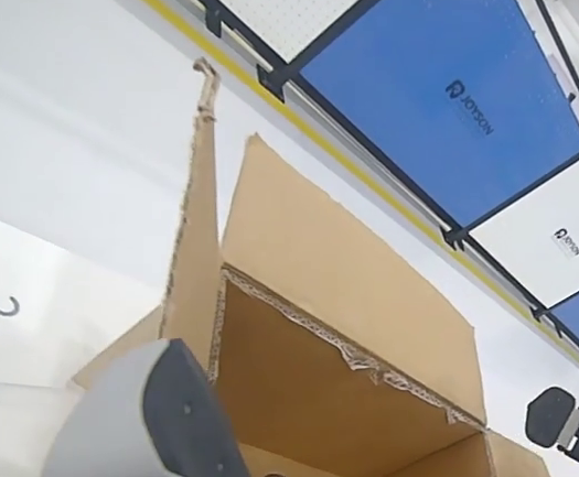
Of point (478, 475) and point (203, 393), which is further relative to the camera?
point (478, 475)

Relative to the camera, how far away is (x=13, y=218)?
1270mm

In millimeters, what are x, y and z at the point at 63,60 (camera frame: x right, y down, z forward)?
(-566, -448, 1687)

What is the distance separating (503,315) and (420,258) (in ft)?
3.39

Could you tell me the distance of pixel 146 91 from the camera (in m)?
1.88

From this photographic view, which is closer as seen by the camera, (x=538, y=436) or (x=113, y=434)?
(x=113, y=434)

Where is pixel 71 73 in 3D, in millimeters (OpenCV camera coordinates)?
(-545, -413, 1675)

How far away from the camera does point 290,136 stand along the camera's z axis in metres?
2.46

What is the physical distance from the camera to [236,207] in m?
0.36

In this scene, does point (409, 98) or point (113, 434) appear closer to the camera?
point (113, 434)

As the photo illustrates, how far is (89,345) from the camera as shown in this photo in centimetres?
43.5

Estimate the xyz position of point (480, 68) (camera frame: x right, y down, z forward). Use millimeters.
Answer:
(870, -806, 2515)

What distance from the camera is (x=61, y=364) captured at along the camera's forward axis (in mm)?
413

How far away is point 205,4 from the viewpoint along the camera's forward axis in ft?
7.80

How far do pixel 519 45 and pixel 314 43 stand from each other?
915 mm

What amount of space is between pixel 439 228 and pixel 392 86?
1.04 metres

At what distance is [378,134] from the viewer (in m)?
2.77

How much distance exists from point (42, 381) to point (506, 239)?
332.7 centimetres

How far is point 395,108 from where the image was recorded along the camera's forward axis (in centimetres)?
267.2

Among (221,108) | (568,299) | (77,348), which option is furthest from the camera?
(568,299)

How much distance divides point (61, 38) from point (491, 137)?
192.3 cm

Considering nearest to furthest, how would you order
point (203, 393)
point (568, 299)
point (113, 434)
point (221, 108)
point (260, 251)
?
point (113, 434)
point (203, 393)
point (260, 251)
point (221, 108)
point (568, 299)

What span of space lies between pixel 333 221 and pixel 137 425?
354 mm
